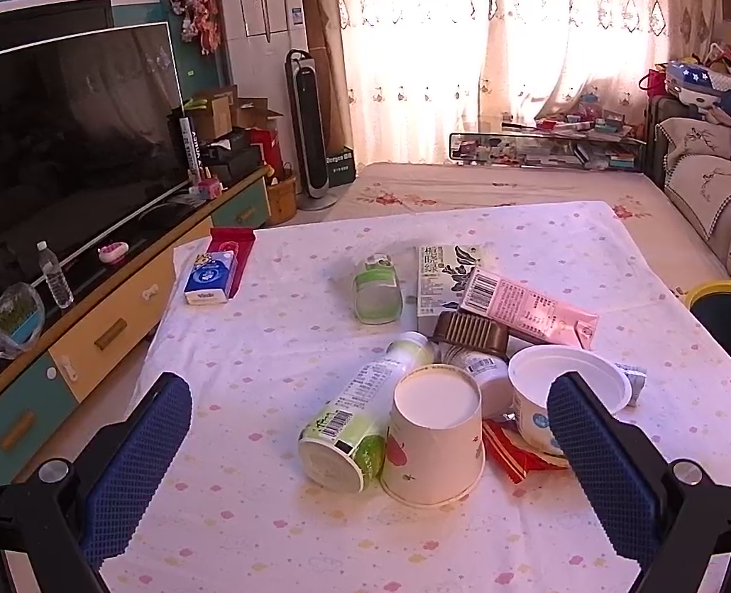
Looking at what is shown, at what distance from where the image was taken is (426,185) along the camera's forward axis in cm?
228.5

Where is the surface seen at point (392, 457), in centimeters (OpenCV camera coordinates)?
(1.8, 10.5, 27.1)

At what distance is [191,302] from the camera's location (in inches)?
20.12

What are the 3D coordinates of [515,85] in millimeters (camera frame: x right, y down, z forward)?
(1013, -1394, 2554)

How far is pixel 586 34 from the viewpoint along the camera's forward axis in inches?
85.83

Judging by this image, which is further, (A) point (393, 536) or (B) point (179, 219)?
(B) point (179, 219)

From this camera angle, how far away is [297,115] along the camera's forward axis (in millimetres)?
2388

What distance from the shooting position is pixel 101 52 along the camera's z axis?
1349mm

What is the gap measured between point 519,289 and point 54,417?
1396 mm

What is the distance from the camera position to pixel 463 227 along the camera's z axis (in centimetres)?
59.0

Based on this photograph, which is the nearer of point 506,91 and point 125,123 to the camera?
point 125,123

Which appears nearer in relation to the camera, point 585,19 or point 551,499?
point 551,499

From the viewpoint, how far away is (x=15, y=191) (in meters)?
1.140

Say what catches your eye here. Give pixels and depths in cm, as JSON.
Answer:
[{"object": "white tub", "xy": [533, 405], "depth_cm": 26.5}, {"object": "tissue pack", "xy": [211, 279], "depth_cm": 51.4}, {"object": "TV", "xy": [34, 165], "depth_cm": 120.1}, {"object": "brown tray", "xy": [470, 335], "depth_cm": 34.7}, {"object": "green cup", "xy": [378, 286], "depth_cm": 43.7}, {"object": "pink carton", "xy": [531, 307], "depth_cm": 35.0}]

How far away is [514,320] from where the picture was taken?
0.350 meters

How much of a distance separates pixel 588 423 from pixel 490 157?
2713 mm

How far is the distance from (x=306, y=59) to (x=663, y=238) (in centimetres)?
209.3

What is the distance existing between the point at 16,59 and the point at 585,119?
9.869 feet
